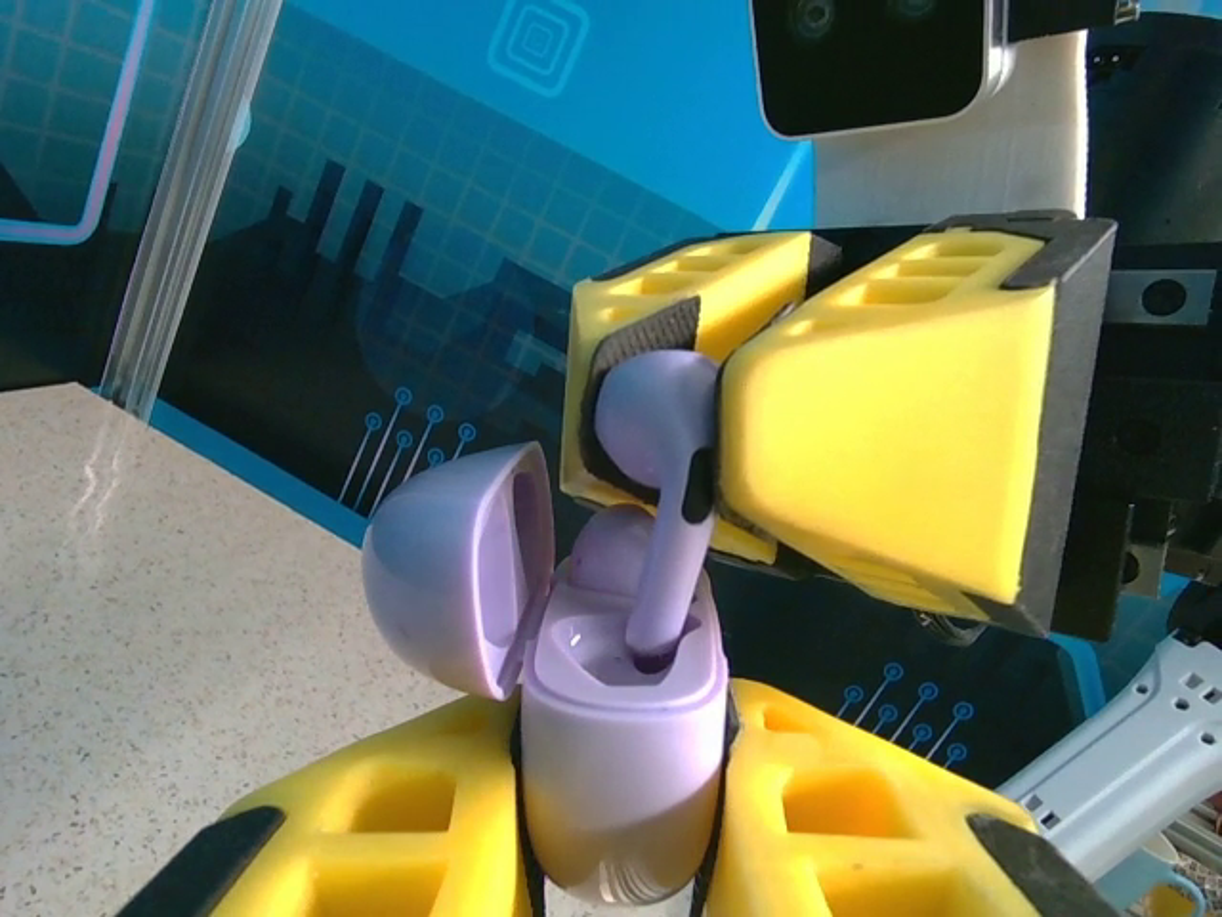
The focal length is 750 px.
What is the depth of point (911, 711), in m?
0.69
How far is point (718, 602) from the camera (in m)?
0.71
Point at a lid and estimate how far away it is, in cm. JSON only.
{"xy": [461, 545], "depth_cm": 6.7}
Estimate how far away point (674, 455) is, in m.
0.08
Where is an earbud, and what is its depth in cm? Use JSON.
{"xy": [655, 428], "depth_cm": 7.8}
